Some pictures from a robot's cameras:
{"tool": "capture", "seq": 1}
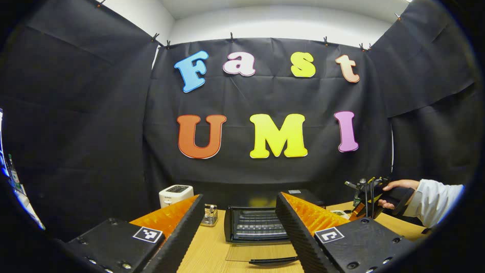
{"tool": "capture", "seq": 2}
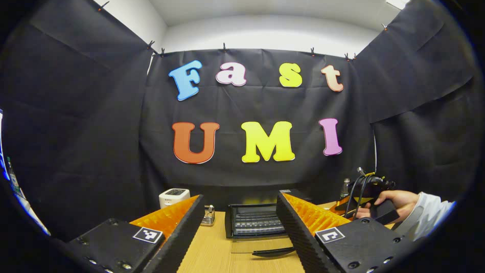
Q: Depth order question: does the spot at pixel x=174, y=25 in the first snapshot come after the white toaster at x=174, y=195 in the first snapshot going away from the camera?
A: yep
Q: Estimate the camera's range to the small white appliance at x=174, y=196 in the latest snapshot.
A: around 654 mm
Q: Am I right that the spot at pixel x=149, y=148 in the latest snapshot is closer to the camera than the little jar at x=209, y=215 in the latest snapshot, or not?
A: nope
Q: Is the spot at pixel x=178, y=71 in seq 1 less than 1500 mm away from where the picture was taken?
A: yep
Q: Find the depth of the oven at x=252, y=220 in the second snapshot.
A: around 650 mm
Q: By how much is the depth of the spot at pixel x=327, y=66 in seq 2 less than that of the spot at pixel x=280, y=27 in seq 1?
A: 303 mm
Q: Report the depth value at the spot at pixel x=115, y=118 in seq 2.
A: around 734 mm
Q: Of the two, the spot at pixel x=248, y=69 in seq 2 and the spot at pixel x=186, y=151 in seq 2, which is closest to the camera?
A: the spot at pixel x=186, y=151 in seq 2
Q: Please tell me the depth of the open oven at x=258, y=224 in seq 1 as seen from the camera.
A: around 577 mm
